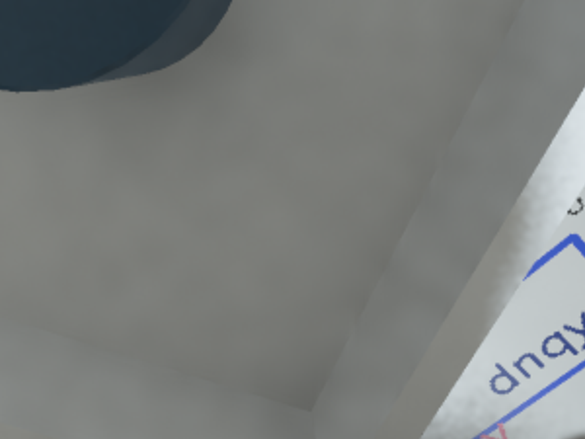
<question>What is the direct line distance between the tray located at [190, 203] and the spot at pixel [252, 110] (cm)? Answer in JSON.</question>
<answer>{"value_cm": 1.8}</answer>
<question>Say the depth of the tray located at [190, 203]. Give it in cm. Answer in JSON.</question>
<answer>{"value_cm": 8.4}</answer>
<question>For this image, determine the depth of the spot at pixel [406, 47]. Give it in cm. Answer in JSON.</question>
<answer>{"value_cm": 8.0}</answer>
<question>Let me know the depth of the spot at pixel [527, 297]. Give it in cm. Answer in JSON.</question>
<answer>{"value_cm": 9.7}</answer>
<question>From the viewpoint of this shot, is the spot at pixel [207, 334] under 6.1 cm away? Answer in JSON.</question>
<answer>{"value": false}</answer>
